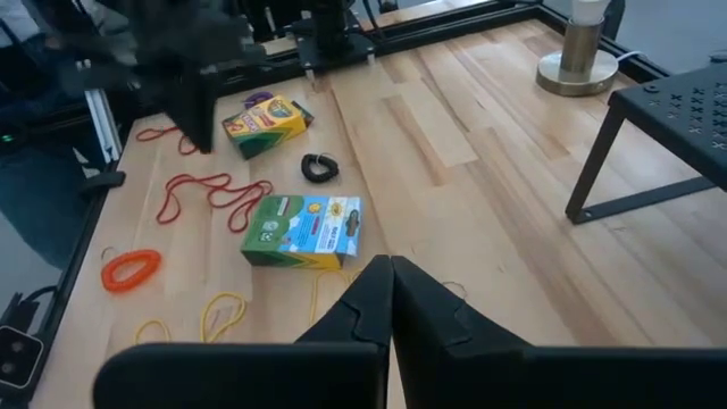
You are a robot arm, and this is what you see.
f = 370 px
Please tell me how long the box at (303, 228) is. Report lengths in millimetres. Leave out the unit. 112
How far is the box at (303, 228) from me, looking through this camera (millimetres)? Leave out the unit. 361
